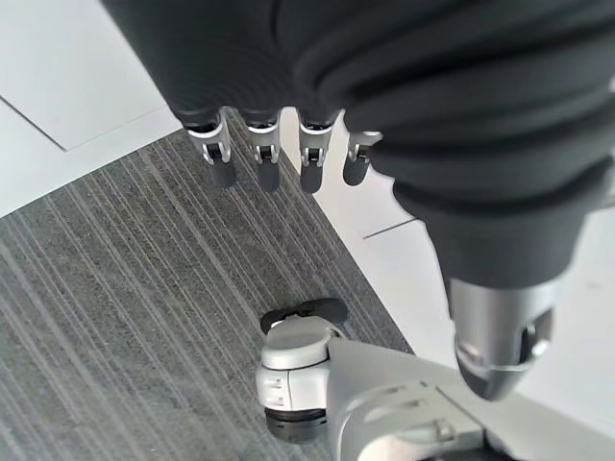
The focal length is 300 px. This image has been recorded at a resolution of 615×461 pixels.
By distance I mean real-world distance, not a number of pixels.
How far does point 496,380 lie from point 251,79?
0.09 metres

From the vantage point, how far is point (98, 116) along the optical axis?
1.718ft

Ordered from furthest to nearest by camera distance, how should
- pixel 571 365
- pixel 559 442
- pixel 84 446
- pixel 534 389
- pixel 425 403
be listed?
1. pixel 84 446
2. pixel 534 389
3. pixel 571 365
4. pixel 425 403
5. pixel 559 442

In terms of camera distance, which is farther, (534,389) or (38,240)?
(38,240)

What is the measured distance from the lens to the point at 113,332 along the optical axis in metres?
0.59

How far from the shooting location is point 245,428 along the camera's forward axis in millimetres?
618

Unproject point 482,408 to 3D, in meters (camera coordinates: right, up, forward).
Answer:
(0.060, -0.057, 0.107)

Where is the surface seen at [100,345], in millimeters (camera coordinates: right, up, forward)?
(-415, -190, 582)

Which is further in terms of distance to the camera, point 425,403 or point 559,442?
point 425,403

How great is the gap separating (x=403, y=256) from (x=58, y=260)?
25.61 inches

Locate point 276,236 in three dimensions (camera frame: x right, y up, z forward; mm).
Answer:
(-87, 25, 675)

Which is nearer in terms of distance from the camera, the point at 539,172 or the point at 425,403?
the point at 539,172

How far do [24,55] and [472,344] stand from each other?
0.56m

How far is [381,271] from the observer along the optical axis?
2.062ft

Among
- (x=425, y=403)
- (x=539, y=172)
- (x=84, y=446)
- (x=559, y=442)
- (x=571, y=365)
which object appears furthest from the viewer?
(x=84, y=446)

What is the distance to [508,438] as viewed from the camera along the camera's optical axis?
9.1 cm

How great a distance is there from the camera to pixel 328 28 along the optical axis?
0.153ft

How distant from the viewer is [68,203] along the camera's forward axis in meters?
0.59

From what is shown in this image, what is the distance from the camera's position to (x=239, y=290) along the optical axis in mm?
646

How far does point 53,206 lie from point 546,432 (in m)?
0.77

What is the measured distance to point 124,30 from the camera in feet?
0.18

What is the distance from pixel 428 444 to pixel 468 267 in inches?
2.55
